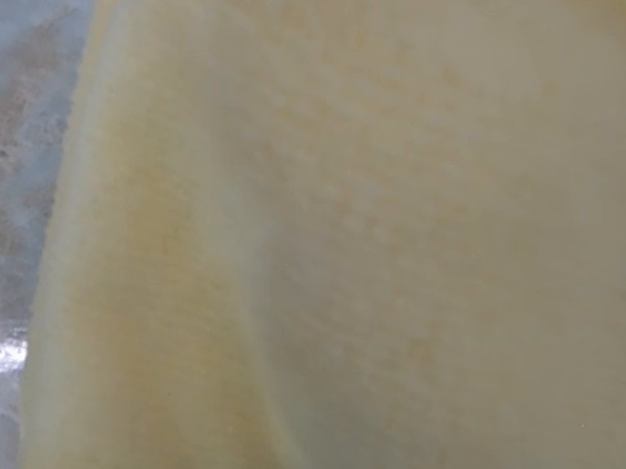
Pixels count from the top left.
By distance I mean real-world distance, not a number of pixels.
**Determine the distance from pixel (65, 134) to pixel (130, 305). No need to be exact. Spell it out.**
Thirty-two millimetres.

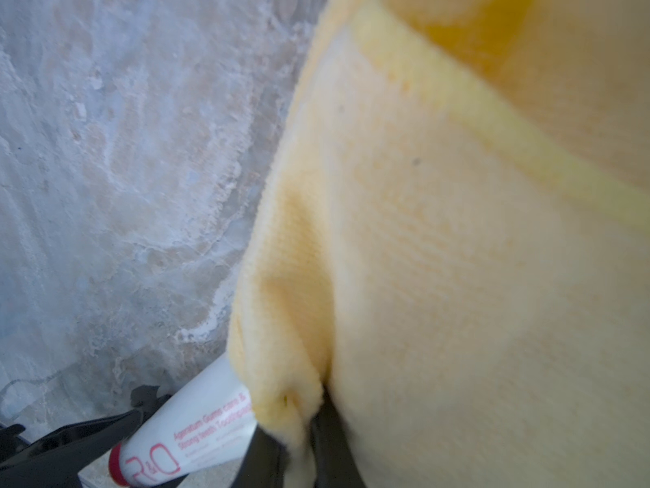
**Determine the distance from pixel (239, 21) to pixel (14, 372). No need to be exact. Spell it out.**
Three hundred sixty-four millimetres.

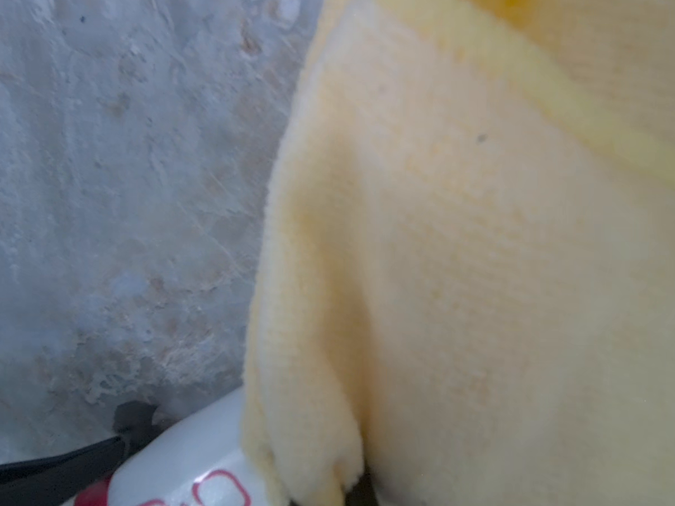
**Determine the distance from pixel (137, 329) to pixel (208, 176). No need to be exact. Spell it out.**
Fifty-nine millimetres.

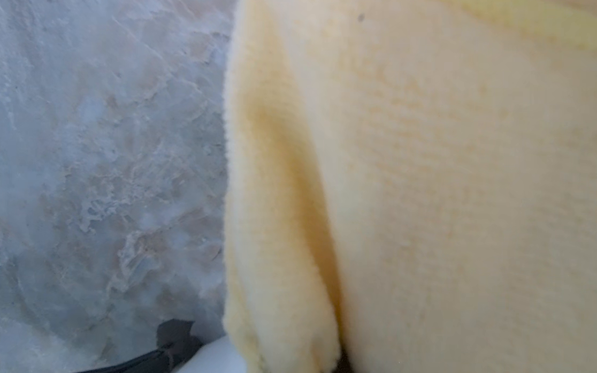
**Determine the distance from pixel (207, 80) to pixel (207, 217). No need to be exact. Spell it out.**
Forty-six millimetres.

